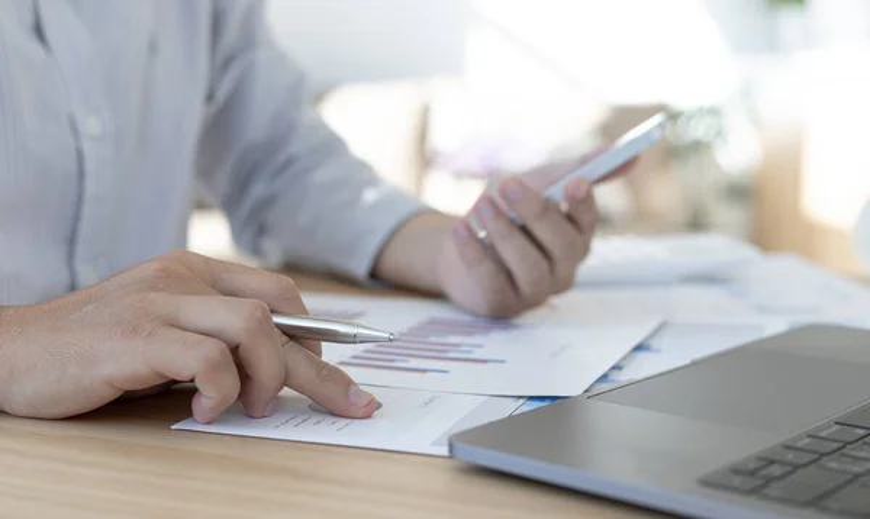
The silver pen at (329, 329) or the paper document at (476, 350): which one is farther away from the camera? I'd go with the paper document.
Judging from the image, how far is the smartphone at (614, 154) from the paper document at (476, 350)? Best guess: 0.197 m.
